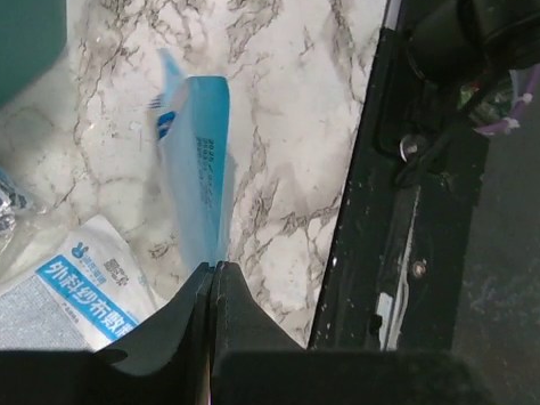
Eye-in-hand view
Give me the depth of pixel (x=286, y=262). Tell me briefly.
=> The camera sees pixel (x=286, y=262) at a depth of 326 mm.
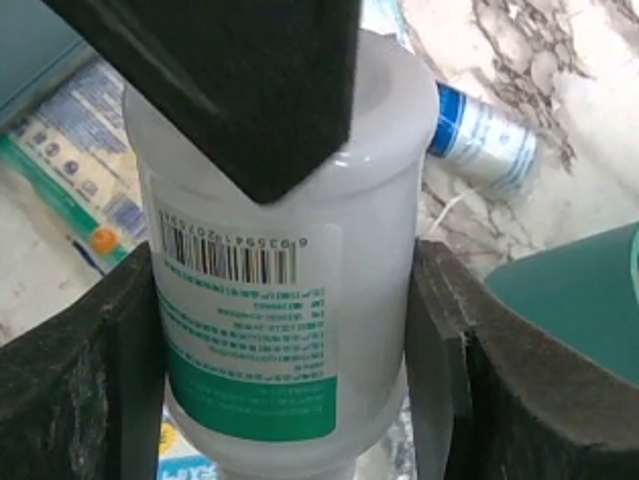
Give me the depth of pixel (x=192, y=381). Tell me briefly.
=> The camera sees pixel (x=192, y=381) at a depth of 127 mm.
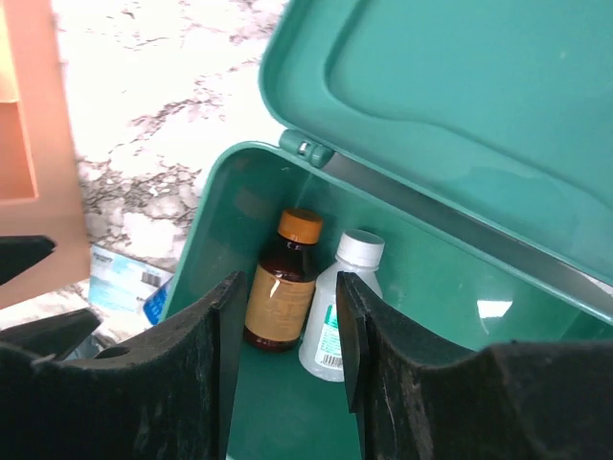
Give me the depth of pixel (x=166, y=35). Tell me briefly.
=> The camera sees pixel (x=166, y=35) at a depth of 297 mm.
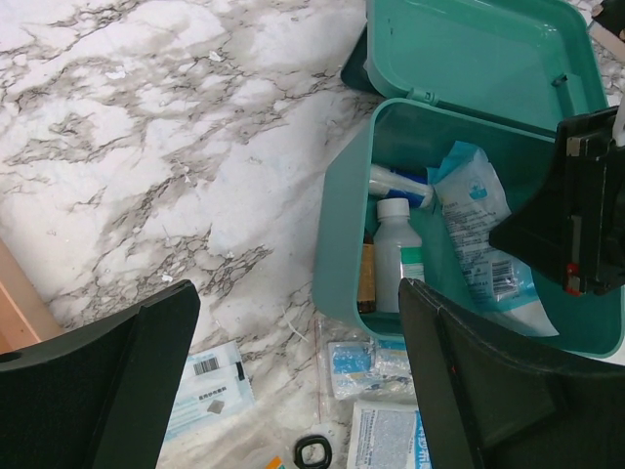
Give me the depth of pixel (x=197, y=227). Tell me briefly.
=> The camera sees pixel (x=197, y=227) at a depth of 330 mm.
